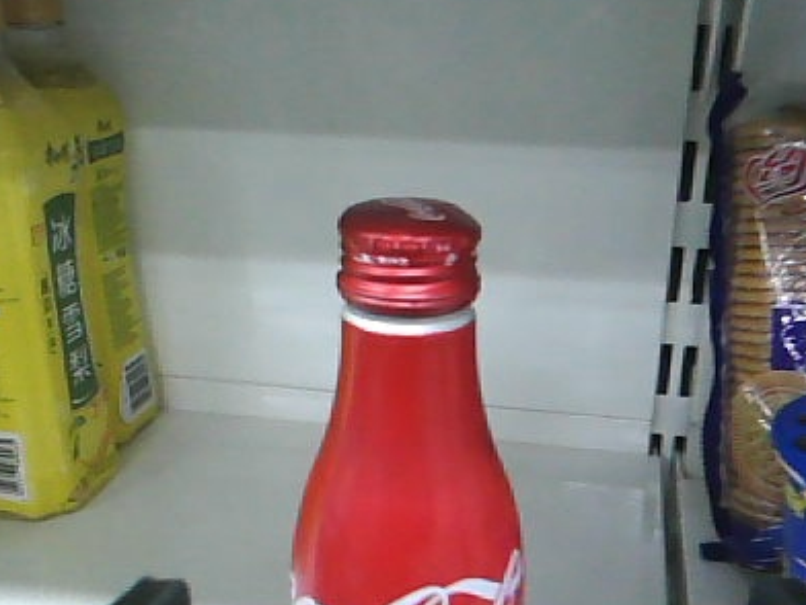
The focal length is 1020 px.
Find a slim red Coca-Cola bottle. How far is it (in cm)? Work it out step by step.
Pixel: (410, 573)
Edge pixels: (292, 560), (521, 560)
Size in the image = 521 - 292 = 229 px
Actual size ~ 4.8 cm
Distance from the camera = focal length * actual size / size in the image = 1020 * 4.8 / 229 = 21.4 cm
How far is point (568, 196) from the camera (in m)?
0.477
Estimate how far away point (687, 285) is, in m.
0.491
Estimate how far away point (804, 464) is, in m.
0.270
